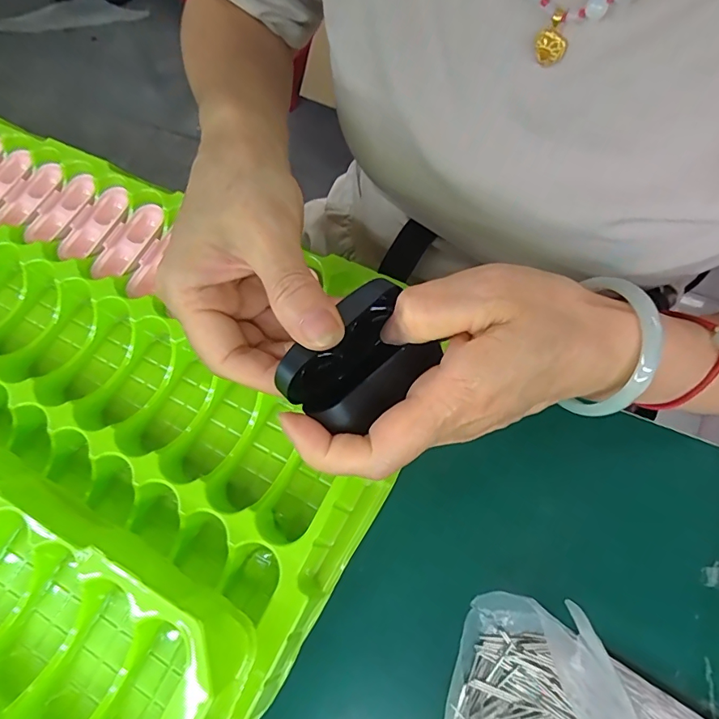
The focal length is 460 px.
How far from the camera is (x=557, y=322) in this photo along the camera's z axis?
0.545ft

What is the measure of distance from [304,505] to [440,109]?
0.695 ft

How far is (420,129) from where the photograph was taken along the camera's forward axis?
0.762 feet

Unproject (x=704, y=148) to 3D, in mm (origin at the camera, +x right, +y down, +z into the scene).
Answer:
(131, -80, 175)

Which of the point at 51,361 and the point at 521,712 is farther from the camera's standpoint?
the point at 51,361

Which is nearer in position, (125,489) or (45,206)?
(125,489)

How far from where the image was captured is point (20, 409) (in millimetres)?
265

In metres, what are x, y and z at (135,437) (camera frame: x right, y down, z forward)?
(-0.129, 0.045, 0.267)

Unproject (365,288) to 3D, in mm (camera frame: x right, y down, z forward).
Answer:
(2, -28, 184)

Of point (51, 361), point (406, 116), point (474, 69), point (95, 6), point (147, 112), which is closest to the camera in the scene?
point (474, 69)

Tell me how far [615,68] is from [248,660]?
28.3 cm

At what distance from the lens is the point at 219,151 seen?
0.192 m

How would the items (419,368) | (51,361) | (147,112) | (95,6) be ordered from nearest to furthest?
(419,368) < (51,361) < (147,112) < (95,6)

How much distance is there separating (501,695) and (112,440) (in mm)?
231

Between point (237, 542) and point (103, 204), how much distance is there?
25.1 centimetres

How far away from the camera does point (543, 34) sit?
0.182 m

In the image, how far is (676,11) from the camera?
15.4 centimetres

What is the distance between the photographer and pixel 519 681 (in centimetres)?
21.4

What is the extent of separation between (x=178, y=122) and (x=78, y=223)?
4.490ft

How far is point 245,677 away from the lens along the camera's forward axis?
0.200m

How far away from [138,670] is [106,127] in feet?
5.143

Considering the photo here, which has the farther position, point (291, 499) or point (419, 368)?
point (291, 499)

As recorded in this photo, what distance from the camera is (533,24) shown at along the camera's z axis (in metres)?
0.182
